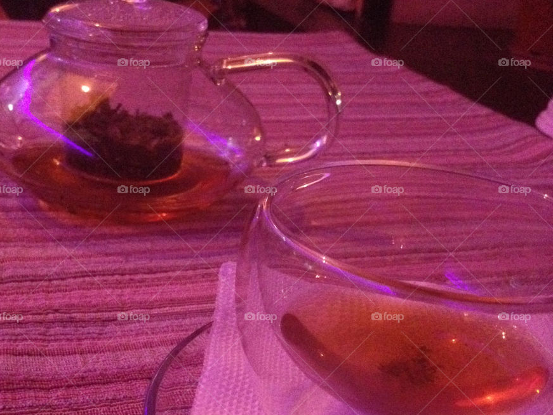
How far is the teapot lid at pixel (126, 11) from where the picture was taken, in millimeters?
From the lens, the teapot lid at pixel (126, 11) is about 510 millimeters away.
